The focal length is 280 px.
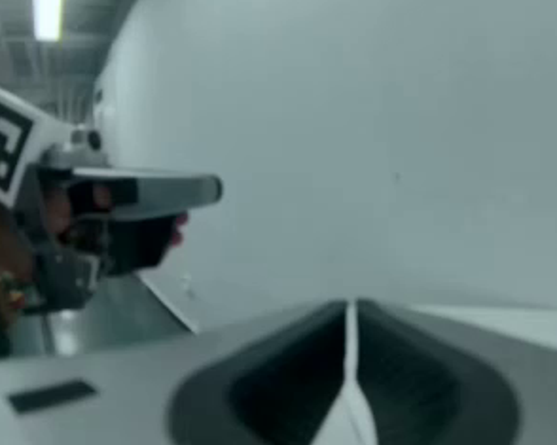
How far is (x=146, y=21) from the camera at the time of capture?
4.518 ft

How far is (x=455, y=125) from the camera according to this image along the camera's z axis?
14.42 inches

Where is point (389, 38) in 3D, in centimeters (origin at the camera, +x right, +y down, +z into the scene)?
(18.4, -32.0, 40.4)

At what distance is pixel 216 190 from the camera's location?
0.724ft

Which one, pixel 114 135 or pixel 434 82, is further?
pixel 114 135

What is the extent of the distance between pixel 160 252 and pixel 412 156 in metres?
0.403

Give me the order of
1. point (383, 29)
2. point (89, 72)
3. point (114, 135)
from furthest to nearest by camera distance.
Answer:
point (89, 72) > point (114, 135) > point (383, 29)

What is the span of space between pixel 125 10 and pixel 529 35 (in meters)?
2.546

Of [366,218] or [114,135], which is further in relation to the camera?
[114,135]

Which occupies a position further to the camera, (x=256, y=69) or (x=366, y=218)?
(x=256, y=69)

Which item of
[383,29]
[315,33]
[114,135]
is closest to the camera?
[383,29]

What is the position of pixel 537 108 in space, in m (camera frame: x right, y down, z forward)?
(0.348, -0.145, 0.265)

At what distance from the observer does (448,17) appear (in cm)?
31.6

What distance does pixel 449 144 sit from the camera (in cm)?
38.3

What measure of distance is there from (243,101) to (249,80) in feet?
0.211

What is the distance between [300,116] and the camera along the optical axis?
2.038 feet

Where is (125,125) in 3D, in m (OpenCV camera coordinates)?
(-1.123, -0.646, 1.948)

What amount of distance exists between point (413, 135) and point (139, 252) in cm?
42.6

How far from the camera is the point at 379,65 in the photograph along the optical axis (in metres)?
0.435

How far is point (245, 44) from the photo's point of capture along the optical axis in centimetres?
72.0

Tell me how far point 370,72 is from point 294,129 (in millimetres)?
238

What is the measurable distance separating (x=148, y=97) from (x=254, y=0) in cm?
102.4

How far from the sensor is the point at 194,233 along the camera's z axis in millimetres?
1271
